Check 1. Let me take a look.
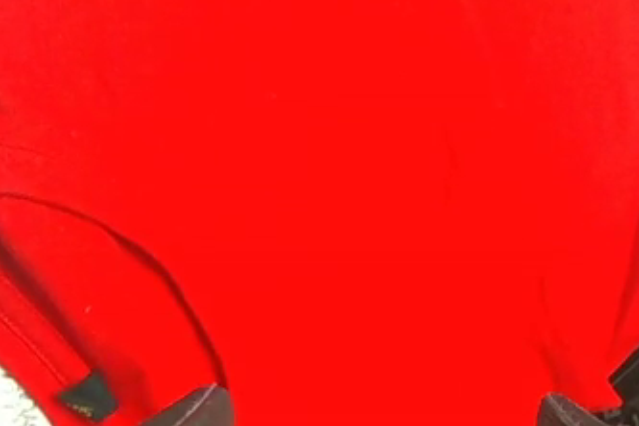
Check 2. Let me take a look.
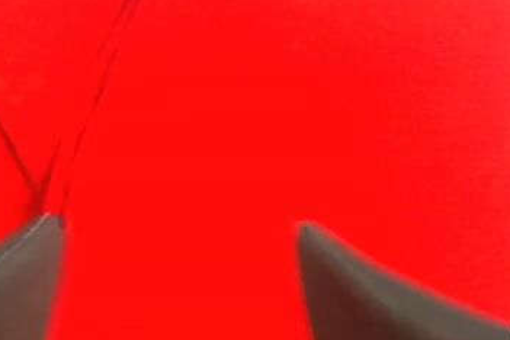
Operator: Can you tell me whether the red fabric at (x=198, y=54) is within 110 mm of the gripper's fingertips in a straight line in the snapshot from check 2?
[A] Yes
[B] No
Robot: [B] No
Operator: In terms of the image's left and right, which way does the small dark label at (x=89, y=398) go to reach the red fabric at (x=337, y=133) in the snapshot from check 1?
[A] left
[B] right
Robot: [B] right
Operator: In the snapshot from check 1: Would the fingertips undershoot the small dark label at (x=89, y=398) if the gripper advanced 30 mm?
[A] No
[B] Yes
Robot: [B] Yes
